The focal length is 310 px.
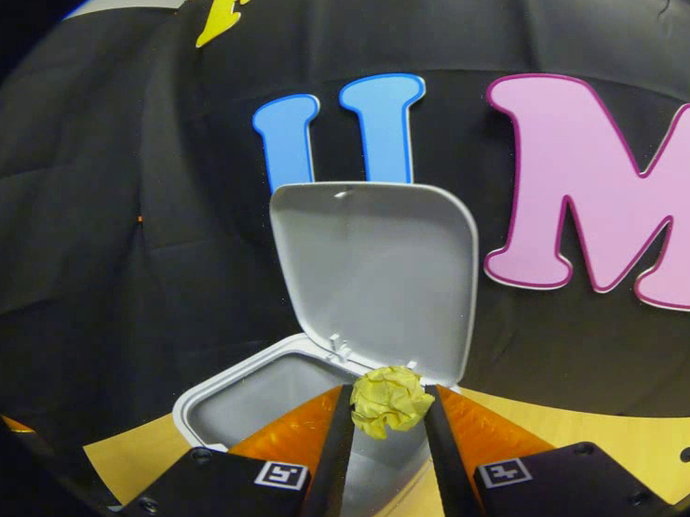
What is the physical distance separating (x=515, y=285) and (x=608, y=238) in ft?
0.504

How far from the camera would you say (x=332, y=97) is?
0.389 meters

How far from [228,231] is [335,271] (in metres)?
0.427

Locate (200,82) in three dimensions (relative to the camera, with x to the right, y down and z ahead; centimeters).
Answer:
(-30.2, -39.6, 44.4)

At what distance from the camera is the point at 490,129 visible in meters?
0.300

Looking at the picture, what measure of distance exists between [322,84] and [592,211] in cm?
43.0

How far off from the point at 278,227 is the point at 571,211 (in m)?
0.331

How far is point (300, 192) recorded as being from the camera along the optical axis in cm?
22.8

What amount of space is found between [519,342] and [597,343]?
0.445 ft

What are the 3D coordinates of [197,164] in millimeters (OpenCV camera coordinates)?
(-317, -225, 548)

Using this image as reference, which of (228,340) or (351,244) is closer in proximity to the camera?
(351,244)

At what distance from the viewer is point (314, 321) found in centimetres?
30.3

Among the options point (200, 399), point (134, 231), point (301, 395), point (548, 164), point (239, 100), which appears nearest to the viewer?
point (200, 399)

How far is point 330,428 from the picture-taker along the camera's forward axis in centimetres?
9.7

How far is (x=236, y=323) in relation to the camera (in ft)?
2.308

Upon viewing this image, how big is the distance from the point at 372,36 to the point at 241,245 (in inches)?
19.91

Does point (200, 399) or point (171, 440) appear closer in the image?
point (200, 399)

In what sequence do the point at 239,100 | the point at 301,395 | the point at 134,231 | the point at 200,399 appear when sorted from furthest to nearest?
the point at 134,231 > the point at 239,100 > the point at 301,395 > the point at 200,399

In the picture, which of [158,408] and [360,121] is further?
[158,408]

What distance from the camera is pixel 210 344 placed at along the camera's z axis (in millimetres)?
752

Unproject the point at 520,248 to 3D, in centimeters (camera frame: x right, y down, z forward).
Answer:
(22.7, -1.5, 33.7)

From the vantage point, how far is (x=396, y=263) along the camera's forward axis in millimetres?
211

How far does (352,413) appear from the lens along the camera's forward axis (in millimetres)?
115
